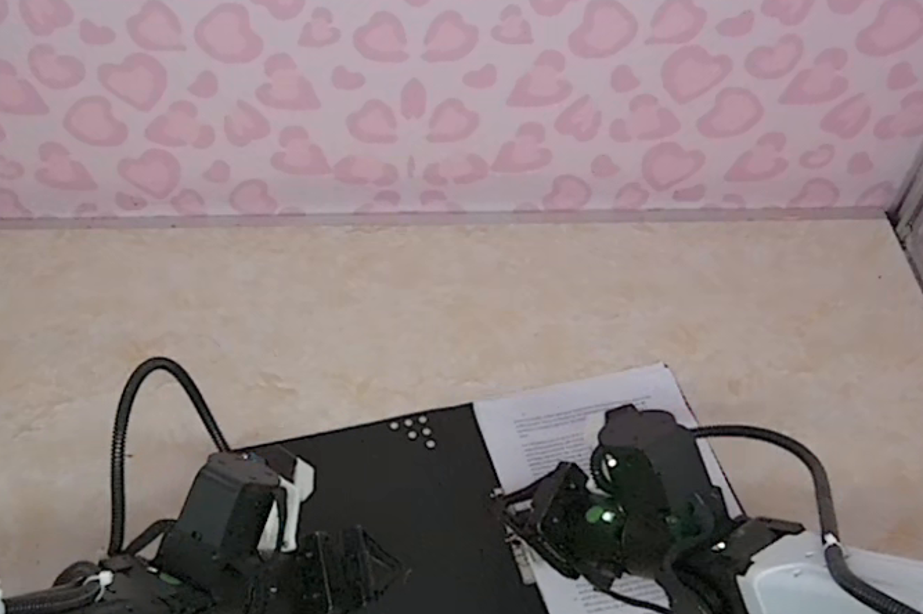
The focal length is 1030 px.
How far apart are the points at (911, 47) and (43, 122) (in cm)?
94.2
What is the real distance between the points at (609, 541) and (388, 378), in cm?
36.5
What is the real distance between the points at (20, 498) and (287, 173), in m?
0.47
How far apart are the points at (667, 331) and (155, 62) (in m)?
0.63
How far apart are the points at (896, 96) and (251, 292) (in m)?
0.75
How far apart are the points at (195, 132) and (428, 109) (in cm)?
26.3
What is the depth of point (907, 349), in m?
1.12
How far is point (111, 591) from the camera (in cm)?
62.9
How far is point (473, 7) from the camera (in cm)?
105.7
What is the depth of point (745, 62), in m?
1.12
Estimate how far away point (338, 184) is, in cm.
123.4
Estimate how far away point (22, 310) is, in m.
1.17
